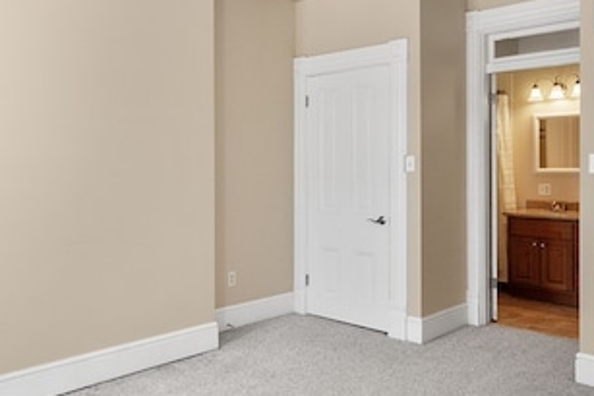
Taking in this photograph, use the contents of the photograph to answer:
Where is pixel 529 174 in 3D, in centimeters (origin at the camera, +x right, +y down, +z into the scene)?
(243, -27, 651)

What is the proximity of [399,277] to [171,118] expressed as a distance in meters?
2.07

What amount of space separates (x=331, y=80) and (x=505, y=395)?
2.68 metres

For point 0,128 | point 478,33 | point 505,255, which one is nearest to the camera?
point 0,128

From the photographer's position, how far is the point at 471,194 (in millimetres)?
4930

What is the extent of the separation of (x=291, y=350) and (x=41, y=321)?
1.71m

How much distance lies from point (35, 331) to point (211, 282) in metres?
1.28

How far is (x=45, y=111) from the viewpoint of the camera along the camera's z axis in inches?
129

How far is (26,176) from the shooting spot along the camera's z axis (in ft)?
10.5

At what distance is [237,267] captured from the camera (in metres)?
4.81

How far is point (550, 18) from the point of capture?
443 centimetres

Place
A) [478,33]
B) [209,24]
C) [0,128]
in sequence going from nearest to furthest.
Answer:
[0,128], [209,24], [478,33]

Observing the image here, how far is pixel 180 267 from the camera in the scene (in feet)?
13.3

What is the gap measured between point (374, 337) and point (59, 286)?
236 centimetres

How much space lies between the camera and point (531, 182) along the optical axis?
256 inches

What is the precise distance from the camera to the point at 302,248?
5.26m

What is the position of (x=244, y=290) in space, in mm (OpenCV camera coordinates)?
(-435, 734, 4891)

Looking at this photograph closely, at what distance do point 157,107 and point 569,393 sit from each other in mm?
2980

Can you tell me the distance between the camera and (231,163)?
4.71 meters

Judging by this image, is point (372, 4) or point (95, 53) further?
point (372, 4)

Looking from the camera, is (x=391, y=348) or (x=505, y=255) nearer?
(x=391, y=348)

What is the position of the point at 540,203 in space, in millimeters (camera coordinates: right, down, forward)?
(2526, 36, 6475)

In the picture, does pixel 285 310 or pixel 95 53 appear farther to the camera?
pixel 285 310
